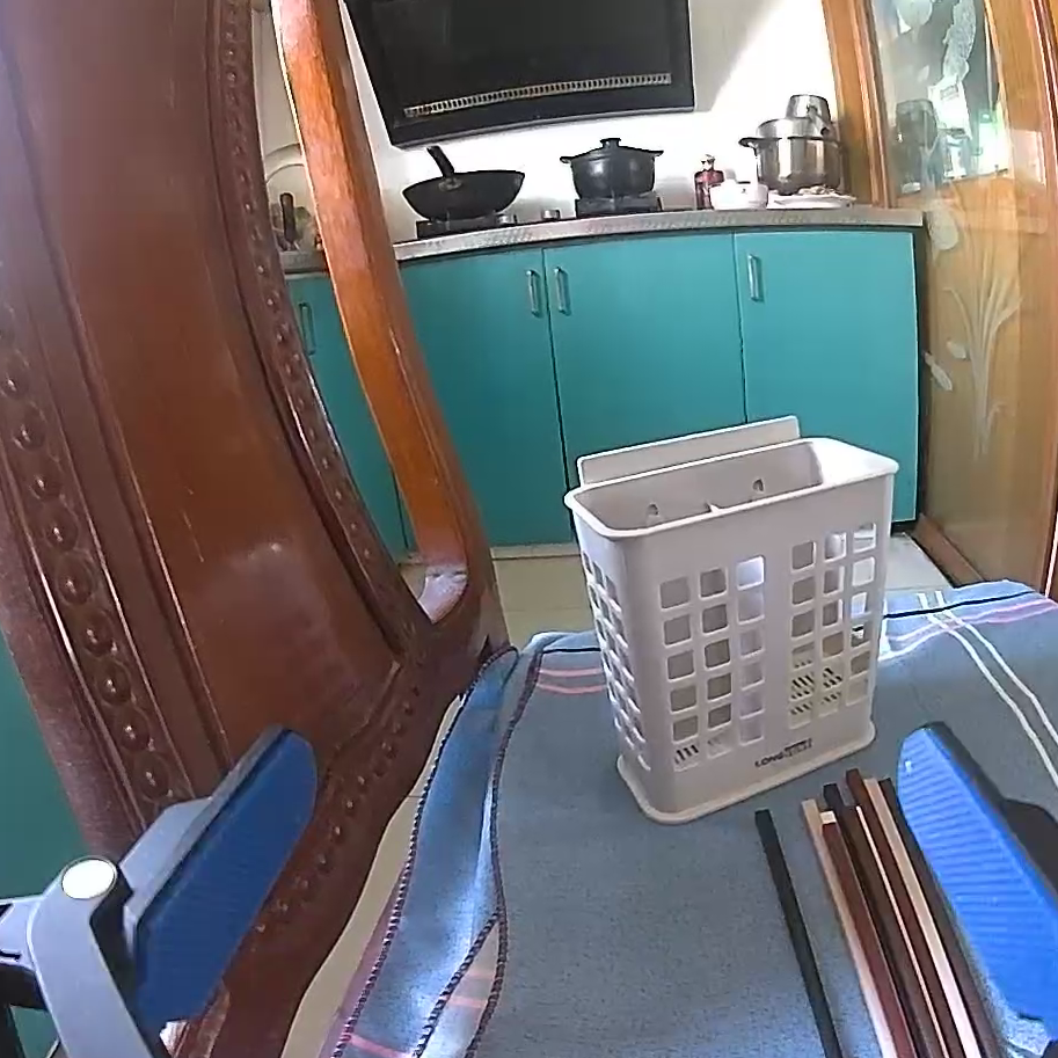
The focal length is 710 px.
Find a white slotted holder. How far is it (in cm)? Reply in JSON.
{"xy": [732, 625], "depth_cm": 29.8}
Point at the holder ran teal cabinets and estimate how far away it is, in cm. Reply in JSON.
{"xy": [661, 355], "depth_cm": 153.2}
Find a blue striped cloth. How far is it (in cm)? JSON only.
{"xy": [636, 942], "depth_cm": 25.2}
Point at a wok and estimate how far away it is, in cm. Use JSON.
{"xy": [462, 194], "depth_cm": 155.9}
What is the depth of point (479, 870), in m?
0.29
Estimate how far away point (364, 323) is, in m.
0.34
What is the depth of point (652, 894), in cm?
27.7
